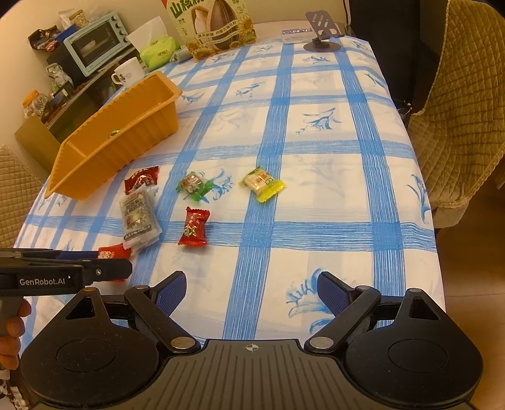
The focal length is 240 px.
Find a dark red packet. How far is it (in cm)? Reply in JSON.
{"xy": [193, 237], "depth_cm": 21.6}
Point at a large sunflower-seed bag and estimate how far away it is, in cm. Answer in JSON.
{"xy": [211, 27], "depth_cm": 46.0}
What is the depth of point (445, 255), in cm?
68.3
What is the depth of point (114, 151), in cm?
30.0
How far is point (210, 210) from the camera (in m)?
0.24
